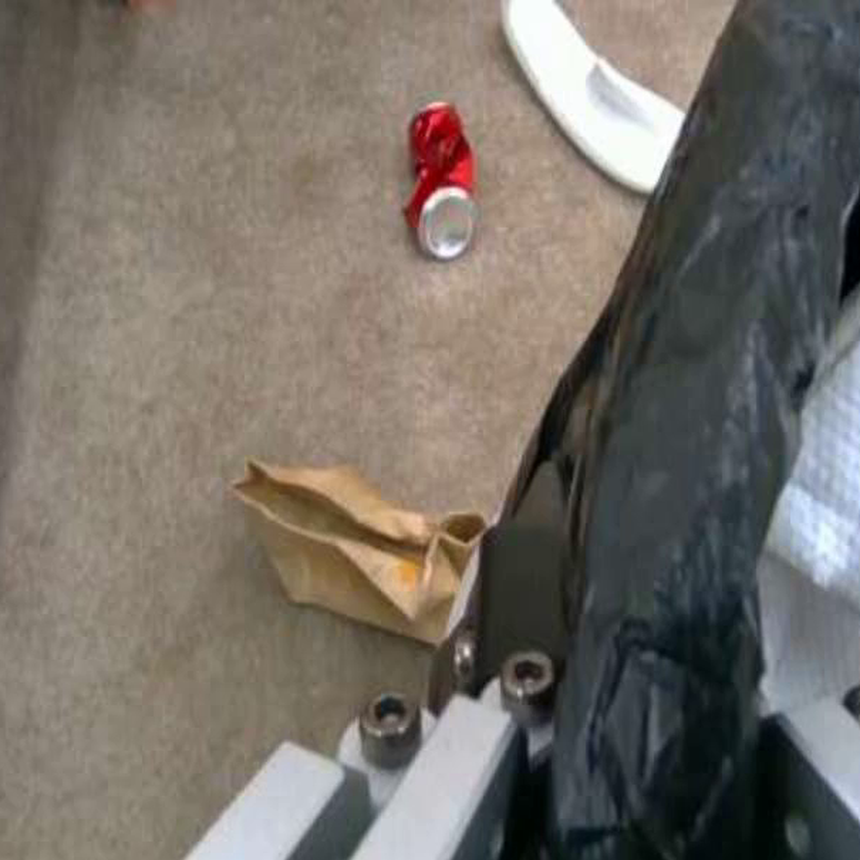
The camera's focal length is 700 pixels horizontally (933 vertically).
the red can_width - 2 inches.
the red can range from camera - 24 inches.
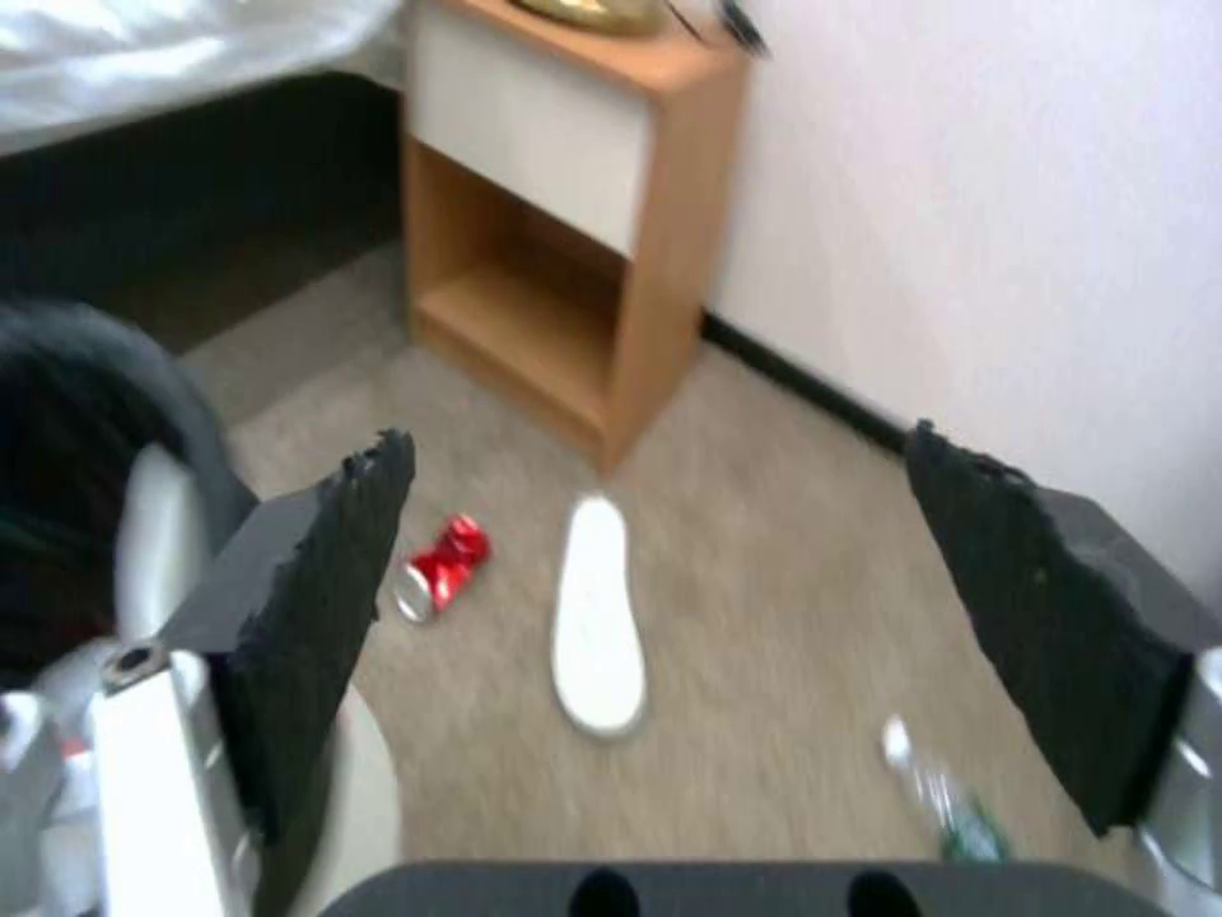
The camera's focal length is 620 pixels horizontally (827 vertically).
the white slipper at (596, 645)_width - 4 inches.
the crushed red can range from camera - 30 inches.
